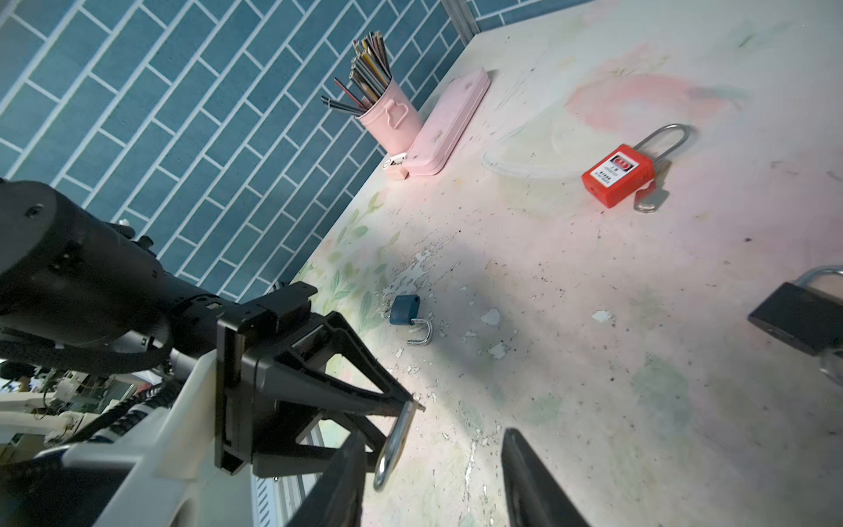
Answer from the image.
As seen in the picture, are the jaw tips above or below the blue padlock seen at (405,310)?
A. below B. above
A
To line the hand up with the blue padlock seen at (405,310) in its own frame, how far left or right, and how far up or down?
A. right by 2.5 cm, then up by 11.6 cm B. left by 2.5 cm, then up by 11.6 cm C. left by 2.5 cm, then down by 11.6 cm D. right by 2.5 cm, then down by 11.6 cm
C
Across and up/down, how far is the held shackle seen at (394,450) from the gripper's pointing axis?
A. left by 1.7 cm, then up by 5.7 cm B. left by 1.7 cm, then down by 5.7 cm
B
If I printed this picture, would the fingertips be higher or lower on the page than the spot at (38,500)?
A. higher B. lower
A
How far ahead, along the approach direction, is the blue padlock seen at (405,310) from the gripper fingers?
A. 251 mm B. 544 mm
A
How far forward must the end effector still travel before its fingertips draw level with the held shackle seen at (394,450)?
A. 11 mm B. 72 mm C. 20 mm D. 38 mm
D
